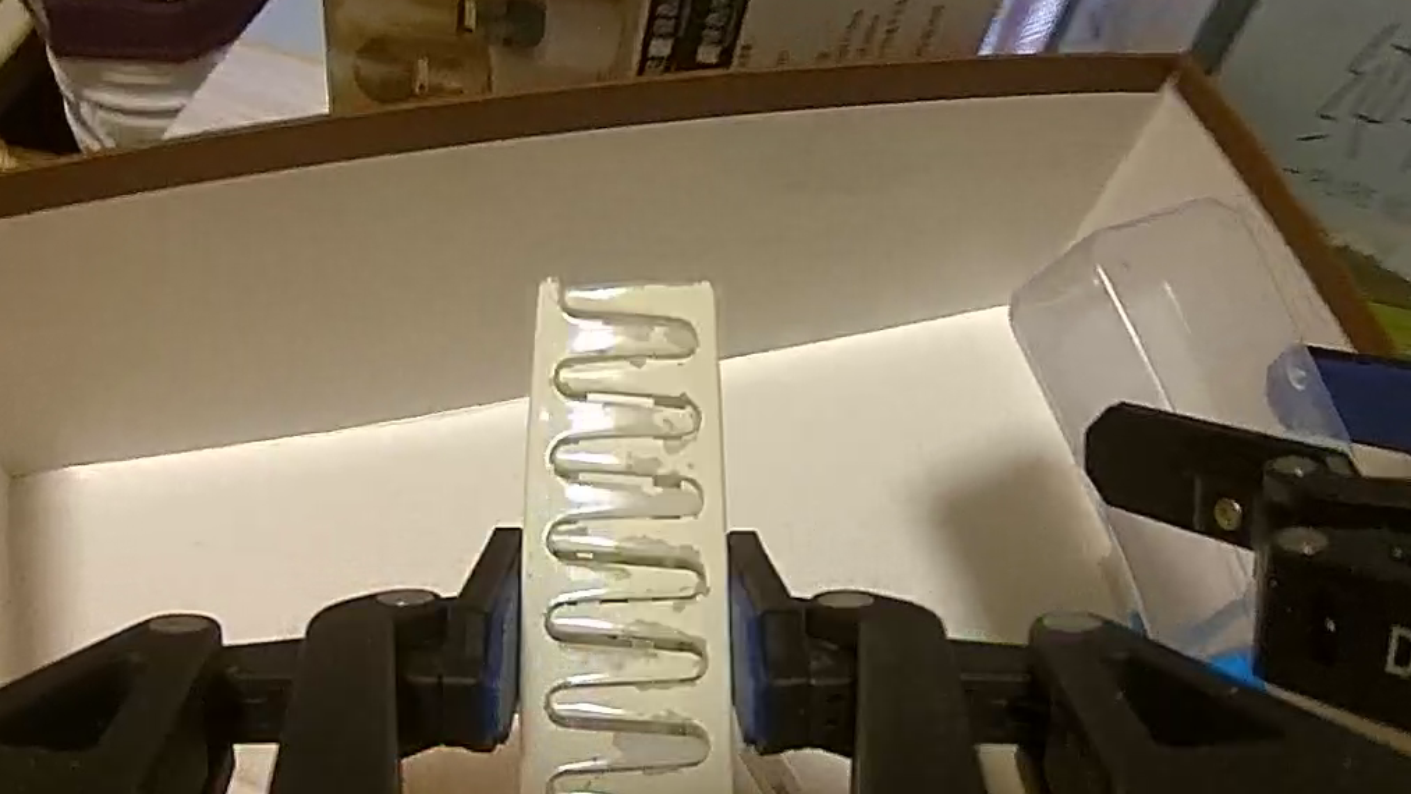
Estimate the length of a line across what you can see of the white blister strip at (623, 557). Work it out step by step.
Physical span ≈ 2.6 cm
Edges: (523, 557), (725, 557)
Apparent span = 725 - 523 = 202 px
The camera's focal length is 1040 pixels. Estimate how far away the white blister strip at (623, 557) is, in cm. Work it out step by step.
Depth = focal length * physical span / apparent span = 1040 * 2.6 / 202 = 13.4 cm
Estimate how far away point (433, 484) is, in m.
0.28
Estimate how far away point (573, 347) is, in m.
0.15
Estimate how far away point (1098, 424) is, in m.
0.17
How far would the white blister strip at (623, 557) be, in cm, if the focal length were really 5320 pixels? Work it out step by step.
Depth = focal length * physical span / apparent span = 5320 * 2.6 / 202 = 68.5 cm
